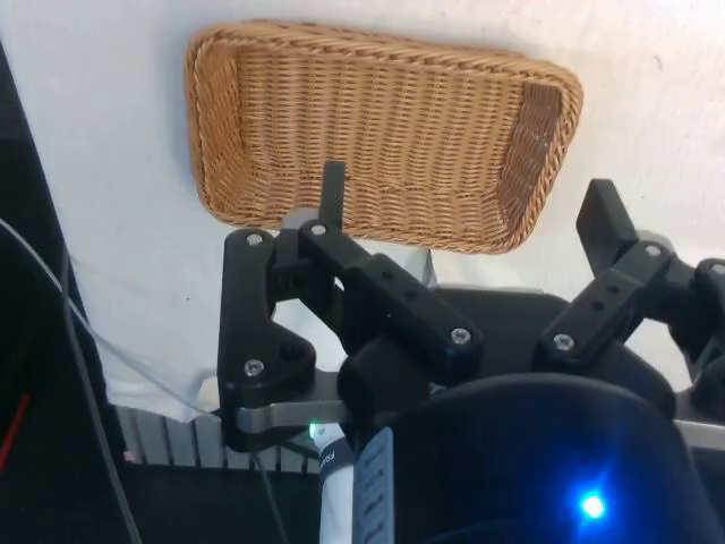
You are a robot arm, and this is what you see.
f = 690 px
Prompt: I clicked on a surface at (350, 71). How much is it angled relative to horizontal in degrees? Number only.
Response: 2

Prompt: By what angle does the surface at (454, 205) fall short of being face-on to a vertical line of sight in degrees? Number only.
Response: 70

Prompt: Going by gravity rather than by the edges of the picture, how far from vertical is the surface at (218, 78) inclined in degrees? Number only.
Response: 19

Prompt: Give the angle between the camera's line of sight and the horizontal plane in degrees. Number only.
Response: 45

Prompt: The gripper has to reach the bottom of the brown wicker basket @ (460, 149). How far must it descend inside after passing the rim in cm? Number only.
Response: 6

